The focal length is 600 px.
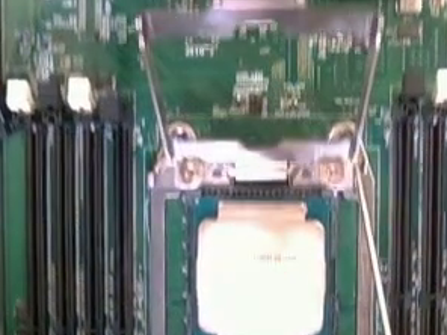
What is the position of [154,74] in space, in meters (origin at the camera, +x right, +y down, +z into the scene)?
(-0.021, -0.028, 0.185)

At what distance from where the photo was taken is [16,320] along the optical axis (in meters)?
0.210

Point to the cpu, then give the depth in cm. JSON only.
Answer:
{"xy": [262, 279], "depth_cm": 19.6}

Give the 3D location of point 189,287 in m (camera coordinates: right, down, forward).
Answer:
(-0.012, 0.041, 0.203)

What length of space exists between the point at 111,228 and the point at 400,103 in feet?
0.347

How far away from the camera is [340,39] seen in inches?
8.01

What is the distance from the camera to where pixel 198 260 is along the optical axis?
19.8 centimetres

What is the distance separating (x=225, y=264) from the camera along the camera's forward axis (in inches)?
7.78

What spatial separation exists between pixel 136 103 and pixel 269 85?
4.6cm

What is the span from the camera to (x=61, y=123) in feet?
0.655

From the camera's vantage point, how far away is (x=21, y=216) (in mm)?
209

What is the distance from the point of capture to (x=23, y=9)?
0.213 meters

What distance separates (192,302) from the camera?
0.201 metres

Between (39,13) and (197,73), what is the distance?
0.059 m
